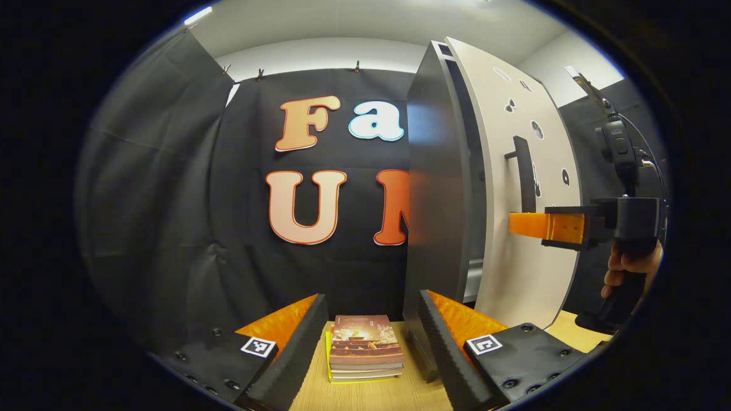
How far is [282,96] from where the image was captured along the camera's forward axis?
76.6cm

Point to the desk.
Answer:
(372, 403)

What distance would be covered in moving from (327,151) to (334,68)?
567 mm

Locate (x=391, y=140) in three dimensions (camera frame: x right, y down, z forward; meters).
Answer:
(0.104, -0.302, 0.765)

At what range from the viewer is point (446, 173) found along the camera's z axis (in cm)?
34.0

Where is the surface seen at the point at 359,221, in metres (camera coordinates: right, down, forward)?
(-0.021, 0.066, 0.710)

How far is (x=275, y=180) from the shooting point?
0.720 meters

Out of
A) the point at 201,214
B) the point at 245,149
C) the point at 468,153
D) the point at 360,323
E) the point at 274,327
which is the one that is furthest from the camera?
the point at 245,149

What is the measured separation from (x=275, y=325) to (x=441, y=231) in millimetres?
333

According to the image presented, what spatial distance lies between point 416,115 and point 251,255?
836mm

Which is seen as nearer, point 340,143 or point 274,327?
point 274,327

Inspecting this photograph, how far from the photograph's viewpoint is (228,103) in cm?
72.0

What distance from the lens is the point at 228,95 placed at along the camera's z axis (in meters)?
0.714

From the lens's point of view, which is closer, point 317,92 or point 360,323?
point 360,323

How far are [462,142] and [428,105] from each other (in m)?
0.200

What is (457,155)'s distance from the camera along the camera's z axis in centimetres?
29.1

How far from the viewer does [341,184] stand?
726 mm

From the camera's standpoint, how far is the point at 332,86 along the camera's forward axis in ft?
2.583
